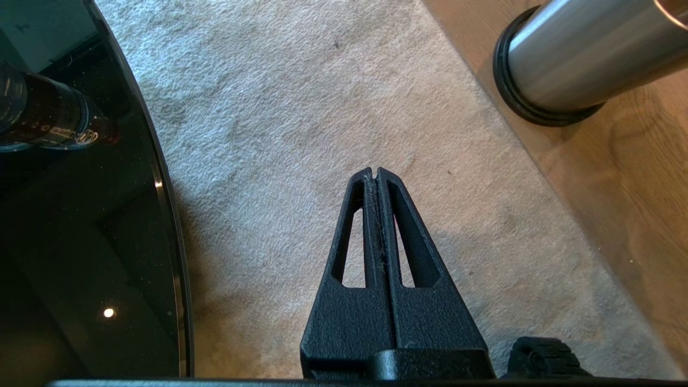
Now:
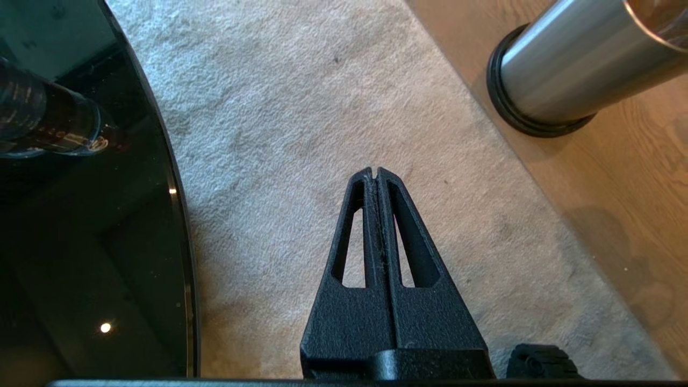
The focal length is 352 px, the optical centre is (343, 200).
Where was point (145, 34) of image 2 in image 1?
[137, 18]
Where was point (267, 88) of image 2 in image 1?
[265, 75]
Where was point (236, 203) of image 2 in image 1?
[235, 195]
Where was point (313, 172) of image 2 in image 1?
[313, 162]
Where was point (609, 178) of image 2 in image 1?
[617, 168]
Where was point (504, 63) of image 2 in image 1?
[511, 48]
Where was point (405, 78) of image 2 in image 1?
[408, 64]
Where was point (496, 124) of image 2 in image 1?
[502, 112]
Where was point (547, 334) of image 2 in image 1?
[549, 327]
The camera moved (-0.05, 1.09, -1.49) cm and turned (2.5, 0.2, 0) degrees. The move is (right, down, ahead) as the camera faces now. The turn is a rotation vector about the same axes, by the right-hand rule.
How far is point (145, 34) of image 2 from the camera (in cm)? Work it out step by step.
In image 1: (137, 18)
Lens distortion: small
With the camera's turn undone = (137, 18) rotated by (-2.5, -0.2, 0) degrees = (140, 37)
Parallax in x = 140 - 145 = -5 px, too small to triangulate
Depth by eye ≈ 67.9 cm
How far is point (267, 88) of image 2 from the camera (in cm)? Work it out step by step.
In image 1: (265, 75)
Lens distortion: small
With the camera's turn undone = (265, 75) rotated by (-2.5, -0.2, 0) degrees = (265, 92)
Parallax in y = 92 - 88 = 4 px, too small to triangulate
Depth by eye ≈ 67.1 cm
